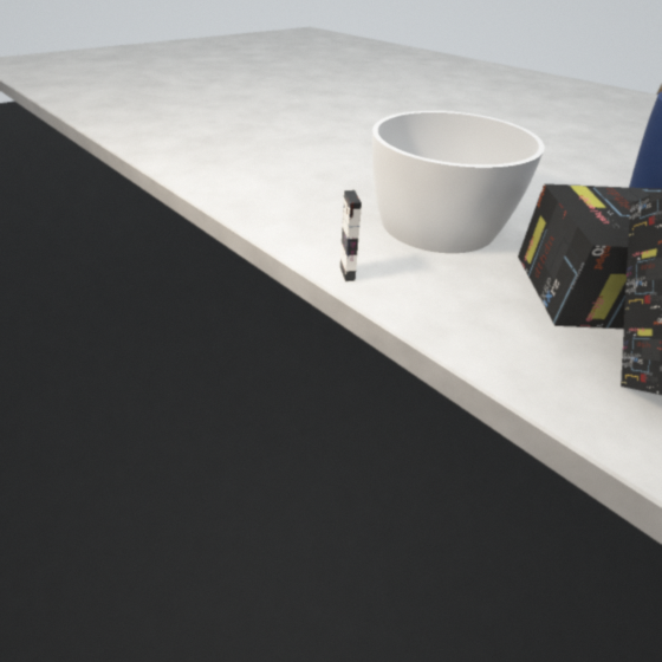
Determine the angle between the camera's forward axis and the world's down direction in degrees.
49
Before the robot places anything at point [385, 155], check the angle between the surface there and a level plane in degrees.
88
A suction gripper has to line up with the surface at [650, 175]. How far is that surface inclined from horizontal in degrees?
80
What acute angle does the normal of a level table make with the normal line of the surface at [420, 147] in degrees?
81
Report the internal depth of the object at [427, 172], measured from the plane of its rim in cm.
8.8
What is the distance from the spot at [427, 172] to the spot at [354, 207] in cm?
8.1
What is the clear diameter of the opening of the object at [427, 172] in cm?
15.5
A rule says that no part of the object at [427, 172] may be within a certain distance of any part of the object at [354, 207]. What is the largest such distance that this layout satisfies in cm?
5.7
